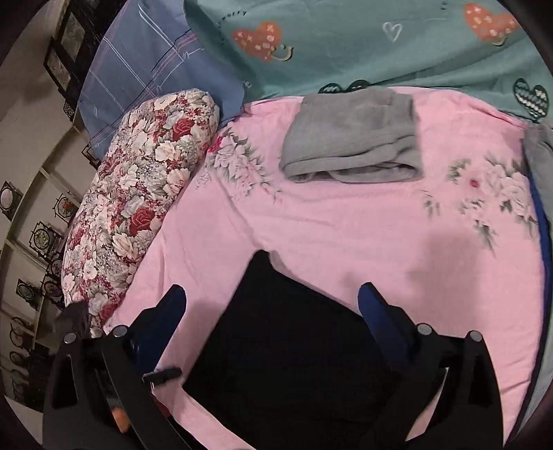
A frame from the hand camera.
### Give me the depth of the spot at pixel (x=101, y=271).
39.8 cm.

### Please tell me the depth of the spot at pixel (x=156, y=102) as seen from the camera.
53.8 cm.

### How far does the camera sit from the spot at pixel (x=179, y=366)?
28.2 cm.

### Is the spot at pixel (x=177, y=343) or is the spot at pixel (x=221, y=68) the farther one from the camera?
The spot at pixel (x=221, y=68).

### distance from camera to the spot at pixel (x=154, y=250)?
47.9 cm.

